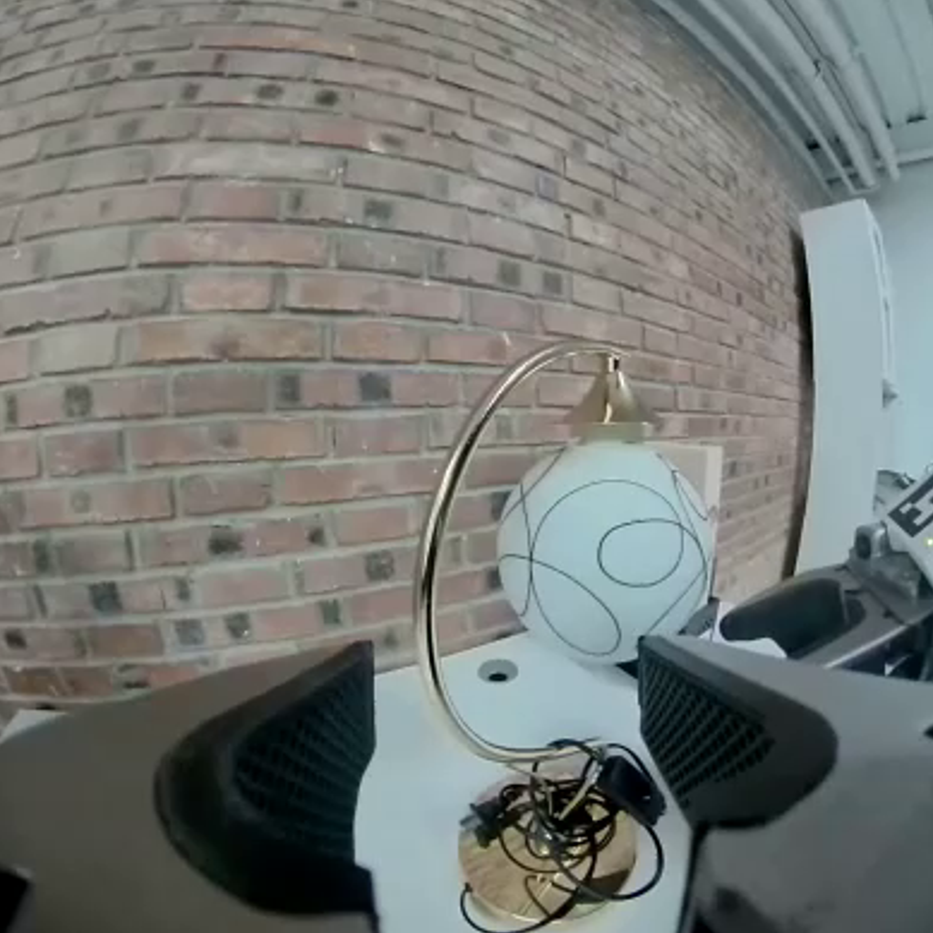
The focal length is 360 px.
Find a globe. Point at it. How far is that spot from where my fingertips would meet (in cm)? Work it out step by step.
Where the fingertips would meet: pixel (525, 637), depth: about 11.0 cm
Globe: pixel (605, 540), depth: about 16.2 cm
Forward = object depth - fingertip depth = 16.2 - 11.0 = 5.2 cm
Right of the fingertips: about 4.0 cm
Down from the fingertips: about -2.1 cm
Distance = sqrt(forward^2 + right^2 + down^2) = sqrt(5.2^2 + 4.0^2 + (-2.1)^2) = 6.9 cm
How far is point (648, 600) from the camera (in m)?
0.159
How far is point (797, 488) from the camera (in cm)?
119.3
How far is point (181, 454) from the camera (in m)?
0.332
